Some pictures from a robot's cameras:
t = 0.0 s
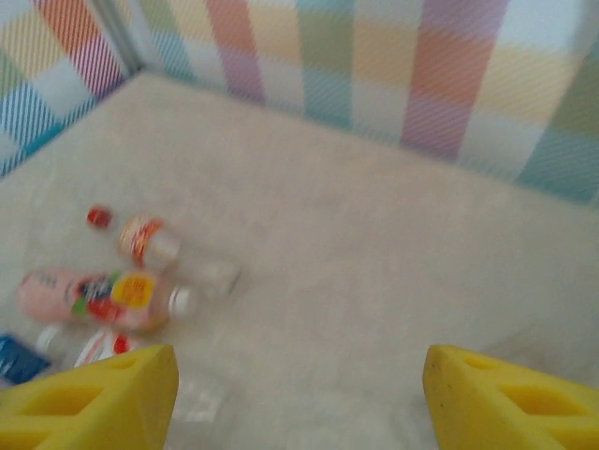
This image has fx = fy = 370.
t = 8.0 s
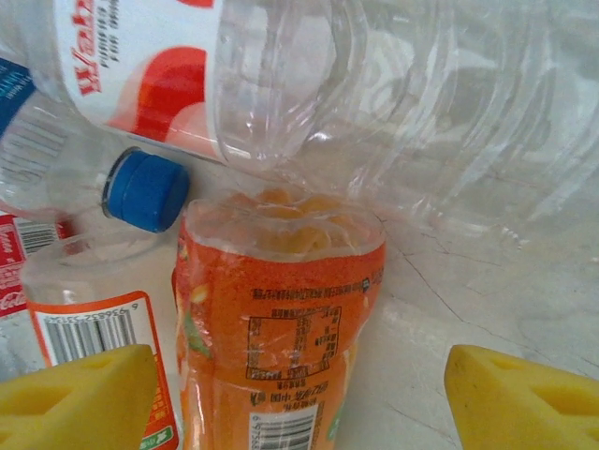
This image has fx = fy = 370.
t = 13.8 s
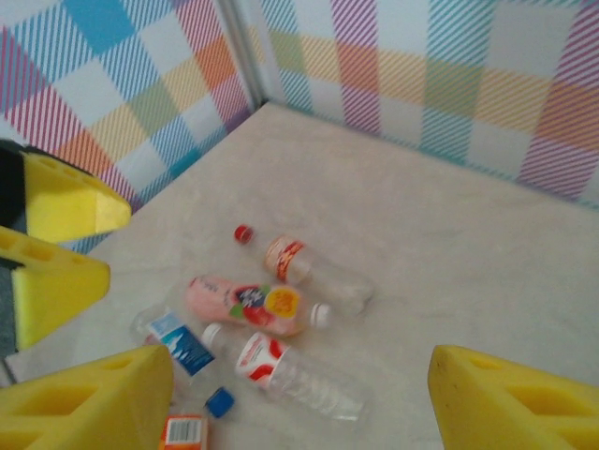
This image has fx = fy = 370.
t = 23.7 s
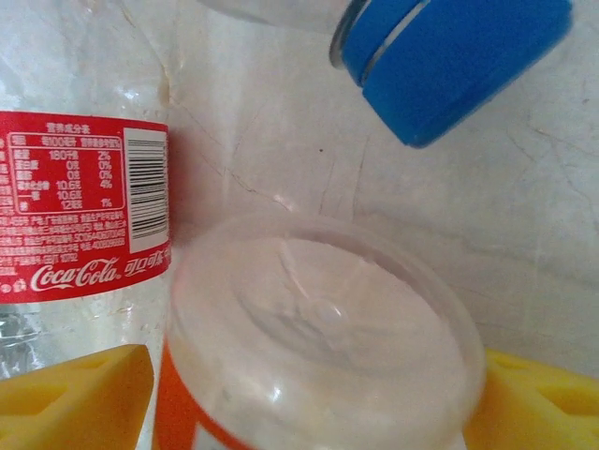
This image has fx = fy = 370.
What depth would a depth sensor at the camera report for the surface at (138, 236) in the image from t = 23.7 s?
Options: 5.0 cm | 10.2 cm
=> 10.2 cm
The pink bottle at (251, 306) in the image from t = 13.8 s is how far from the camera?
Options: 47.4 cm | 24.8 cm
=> 47.4 cm
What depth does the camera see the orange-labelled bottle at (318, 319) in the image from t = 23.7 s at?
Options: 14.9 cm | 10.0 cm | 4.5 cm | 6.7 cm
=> 10.0 cm
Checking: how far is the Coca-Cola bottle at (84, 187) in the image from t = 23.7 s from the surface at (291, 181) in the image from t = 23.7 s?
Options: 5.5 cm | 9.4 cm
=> 5.5 cm
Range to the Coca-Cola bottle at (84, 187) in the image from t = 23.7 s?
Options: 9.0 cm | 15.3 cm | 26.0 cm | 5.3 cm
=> 9.0 cm
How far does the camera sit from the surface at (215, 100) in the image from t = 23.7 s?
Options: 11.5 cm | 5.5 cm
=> 11.5 cm
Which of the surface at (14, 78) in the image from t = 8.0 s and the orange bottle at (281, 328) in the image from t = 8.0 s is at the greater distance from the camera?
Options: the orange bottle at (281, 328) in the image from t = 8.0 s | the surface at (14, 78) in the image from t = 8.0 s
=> the surface at (14, 78) in the image from t = 8.0 s
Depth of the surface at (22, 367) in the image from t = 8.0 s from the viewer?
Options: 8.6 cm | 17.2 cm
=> 17.2 cm
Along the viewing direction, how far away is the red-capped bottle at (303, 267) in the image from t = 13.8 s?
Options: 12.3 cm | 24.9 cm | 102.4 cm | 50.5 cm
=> 50.5 cm
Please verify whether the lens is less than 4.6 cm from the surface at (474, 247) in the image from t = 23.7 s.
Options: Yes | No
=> No
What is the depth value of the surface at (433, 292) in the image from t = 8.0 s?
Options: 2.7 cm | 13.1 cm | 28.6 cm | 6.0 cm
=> 13.1 cm
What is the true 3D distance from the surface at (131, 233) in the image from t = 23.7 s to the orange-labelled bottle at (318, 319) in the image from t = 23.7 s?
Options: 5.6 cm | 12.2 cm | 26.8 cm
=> 5.6 cm
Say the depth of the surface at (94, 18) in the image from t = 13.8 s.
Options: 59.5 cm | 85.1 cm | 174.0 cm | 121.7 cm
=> 59.5 cm
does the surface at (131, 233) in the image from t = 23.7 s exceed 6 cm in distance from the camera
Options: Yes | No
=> Yes
